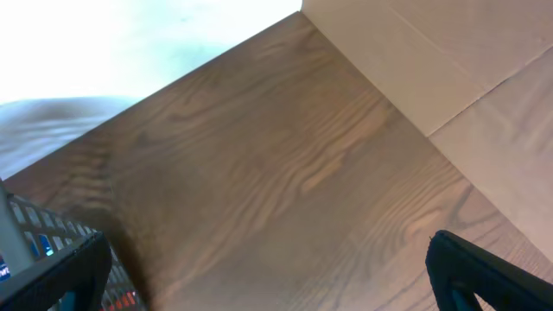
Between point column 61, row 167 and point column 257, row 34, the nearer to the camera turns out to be point column 61, row 167.
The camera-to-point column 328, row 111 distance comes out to 584 mm.
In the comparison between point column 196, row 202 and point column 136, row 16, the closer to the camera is point column 136, row 16.
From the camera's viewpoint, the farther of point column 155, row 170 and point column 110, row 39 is point column 155, row 170.
